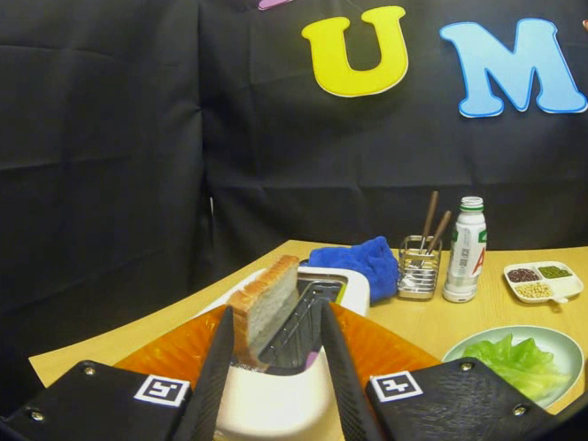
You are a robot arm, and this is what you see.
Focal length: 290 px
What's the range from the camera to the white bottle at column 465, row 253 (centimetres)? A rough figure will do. I'd estimate 41cm.
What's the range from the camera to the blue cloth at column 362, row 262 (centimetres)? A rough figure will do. I'd estimate 54cm.
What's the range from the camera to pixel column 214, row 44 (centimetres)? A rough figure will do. I'd estimate 85cm.
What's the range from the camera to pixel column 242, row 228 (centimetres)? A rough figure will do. I'd estimate 101cm.
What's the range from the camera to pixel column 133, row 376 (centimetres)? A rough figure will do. I'd estimate 7cm.
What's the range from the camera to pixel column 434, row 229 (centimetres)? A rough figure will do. I'd estimate 67cm.
